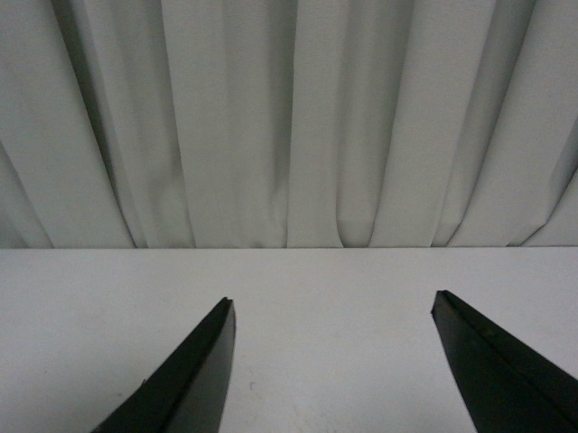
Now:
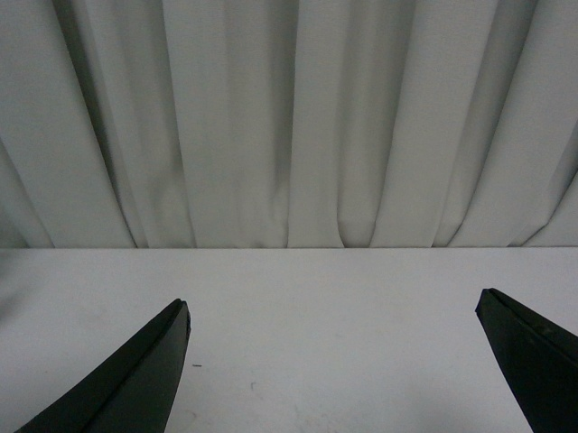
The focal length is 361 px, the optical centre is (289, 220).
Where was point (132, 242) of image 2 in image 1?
[131, 242]
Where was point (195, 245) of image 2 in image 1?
[194, 245]
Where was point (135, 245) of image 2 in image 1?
[135, 246]
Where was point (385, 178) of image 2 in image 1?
[383, 178]
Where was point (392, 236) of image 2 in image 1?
[391, 236]
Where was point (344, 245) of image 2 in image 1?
[343, 245]
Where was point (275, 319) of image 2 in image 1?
[275, 319]
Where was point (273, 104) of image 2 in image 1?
[271, 104]
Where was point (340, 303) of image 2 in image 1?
[339, 303]
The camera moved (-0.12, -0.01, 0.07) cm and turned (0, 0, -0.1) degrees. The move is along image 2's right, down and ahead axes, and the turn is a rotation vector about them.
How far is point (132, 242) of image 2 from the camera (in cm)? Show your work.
Match in image 1: (131, 242)
Lens distortion: small
With the camera's turn undone = (131, 242) rotated by (0, 0, 0.1) degrees = (131, 242)
Shift in x = 131 - 132 = -1 px, too small to triangulate
Depth by eye ≈ 56.6 cm
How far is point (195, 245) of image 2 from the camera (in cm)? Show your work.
Match in image 1: (194, 245)
Lens distortion: small
With the camera's turn undone = (194, 245) rotated by (0, 0, 0.1) degrees = (194, 245)
Shift in x = 194 - 195 = -1 px, too small to triangulate
Depth by eye ≈ 56.8 cm
